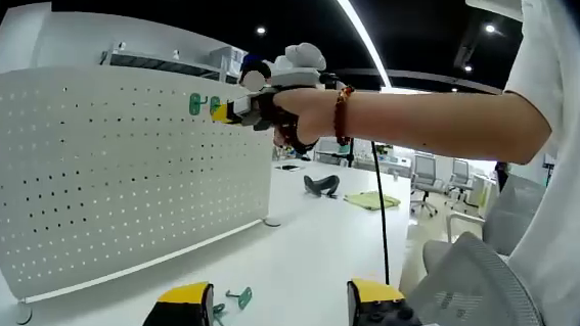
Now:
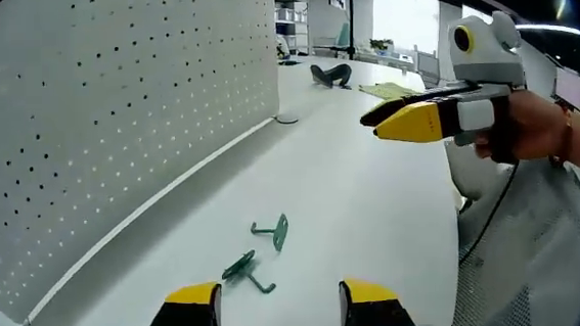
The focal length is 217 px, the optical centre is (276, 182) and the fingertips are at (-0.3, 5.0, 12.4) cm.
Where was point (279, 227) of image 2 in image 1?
[244, 294]
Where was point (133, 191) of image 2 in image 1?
[135, 252]
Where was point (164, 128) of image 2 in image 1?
[166, 203]
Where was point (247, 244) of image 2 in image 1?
[220, 300]
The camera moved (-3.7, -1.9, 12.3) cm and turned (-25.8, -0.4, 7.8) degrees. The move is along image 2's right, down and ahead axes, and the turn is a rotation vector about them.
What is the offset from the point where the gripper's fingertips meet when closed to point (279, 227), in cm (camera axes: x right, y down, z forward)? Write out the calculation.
In image 1: (244, 294)
Lens distortion: too large to triangulate
Estimated depth ~ 23.1 cm
Right of the camera = (x - centre x) * depth / focal length = (279 - 276) * 23.1 / 217 = 0.3 cm
Down from the camera = (y - centre y) * depth / focal length = (227 - 182) * 23.1 / 217 = 4.8 cm
Offset = (right, down, depth) - fingertips = (0.3, 4.8, 23.1) - (-0.3, 5.0, 12.4) = (0.6, -0.2, 10.7) cm
Between the fingers? no
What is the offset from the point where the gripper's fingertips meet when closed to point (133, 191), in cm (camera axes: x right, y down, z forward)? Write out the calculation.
In image 1: (135, 252)
Lens distortion: too large to triangulate
Estimated depth ~ 26.2 cm
Right of the camera ~ -20.5 cm
Down from the camera ~ 1.3 cm
Offset = (right, down, depth) - fingertips = (-20.5, 1.3, 26.2) - (-0.3, 5.0, 12.4) = (-20.2, -3.7, 13.8) cm
Between the fingers? no
